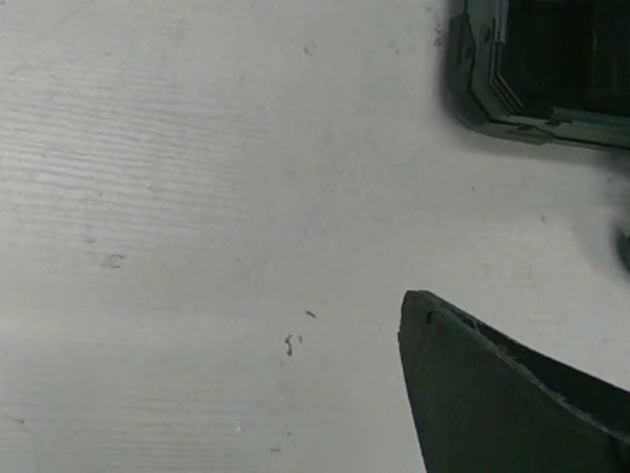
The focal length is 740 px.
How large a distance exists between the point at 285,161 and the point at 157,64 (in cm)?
7.0

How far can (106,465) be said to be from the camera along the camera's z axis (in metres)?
0.30

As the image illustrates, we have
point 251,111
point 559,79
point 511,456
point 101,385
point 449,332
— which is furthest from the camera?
point 559,79

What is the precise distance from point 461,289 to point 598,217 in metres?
0.08

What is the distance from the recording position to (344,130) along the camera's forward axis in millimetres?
333

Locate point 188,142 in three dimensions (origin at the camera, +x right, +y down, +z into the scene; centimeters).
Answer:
(-5.5, -4.0, 31.3)

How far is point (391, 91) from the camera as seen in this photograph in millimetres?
341

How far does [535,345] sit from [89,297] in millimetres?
203

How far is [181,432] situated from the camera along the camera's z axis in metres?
0.31

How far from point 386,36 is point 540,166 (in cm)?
9.4

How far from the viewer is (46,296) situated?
29.3cm

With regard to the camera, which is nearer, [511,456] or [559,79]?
[511,456]

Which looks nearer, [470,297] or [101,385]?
[101,385]

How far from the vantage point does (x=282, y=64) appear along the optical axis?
32.6 cm

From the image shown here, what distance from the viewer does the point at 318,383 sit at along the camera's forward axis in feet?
1.07

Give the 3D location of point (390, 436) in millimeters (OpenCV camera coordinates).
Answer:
(31, 87, 334)

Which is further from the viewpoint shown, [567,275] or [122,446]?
[567,275]

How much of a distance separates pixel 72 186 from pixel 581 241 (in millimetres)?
234

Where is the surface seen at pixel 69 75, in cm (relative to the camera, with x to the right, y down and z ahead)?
(-10.4, -6.8, 29.9)

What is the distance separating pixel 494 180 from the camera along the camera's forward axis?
0.35m

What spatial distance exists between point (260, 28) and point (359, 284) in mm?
121

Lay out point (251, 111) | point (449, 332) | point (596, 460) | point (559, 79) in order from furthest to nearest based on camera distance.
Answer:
point (559, 79) > point (251, 111) > point (449, 332) > point (596, 460)

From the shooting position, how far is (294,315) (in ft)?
1.06
